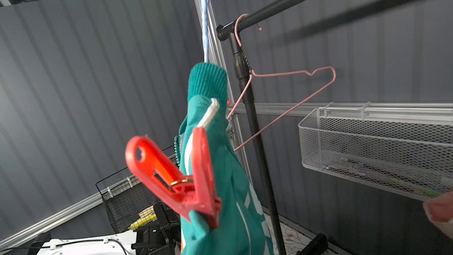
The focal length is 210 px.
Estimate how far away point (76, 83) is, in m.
0.657
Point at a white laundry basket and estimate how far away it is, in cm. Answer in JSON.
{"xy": [417, 150], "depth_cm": 39.0}
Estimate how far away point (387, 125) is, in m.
0.443
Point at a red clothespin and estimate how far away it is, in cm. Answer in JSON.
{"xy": [188, 193], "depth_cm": 7.9}
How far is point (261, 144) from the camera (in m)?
0.522
